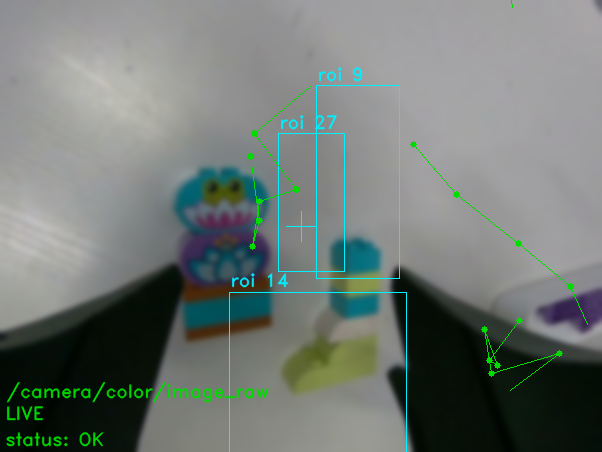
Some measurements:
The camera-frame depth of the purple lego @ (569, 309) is 44.1 cm.
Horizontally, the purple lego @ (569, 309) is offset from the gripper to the right.
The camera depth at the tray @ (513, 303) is 40.3 cm.
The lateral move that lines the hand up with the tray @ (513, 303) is 24.0 cm to the right.
